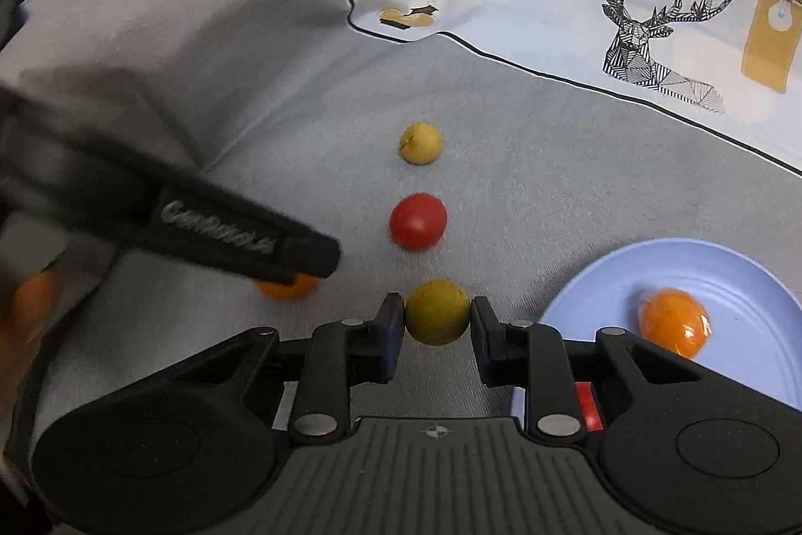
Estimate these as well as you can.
[request] Suppose the lens faces north horizontally: is the orange fruit seen at (673,320) more to the west or east of the image centre?
a) east
b) west
[reply] a) east
[request] If you tore the picture into two strips with a vertical tear separating the red fruit seen at (418,220) from the orange fruit seen at (673,320), which strip would the orange fruit seen at (673,320) be on, the right or left strip?
a) left
b) right
[reply] b) right
[request] If a gradient fades the image to black at its bottom edge, which of the small yellow-brown fruit seen at (421,142) or the orange fruit seen at (673,320) would be dimmed more?
a) the orange fruit
b) the small yellow-brown fruit
[reply] a) the orange fruit
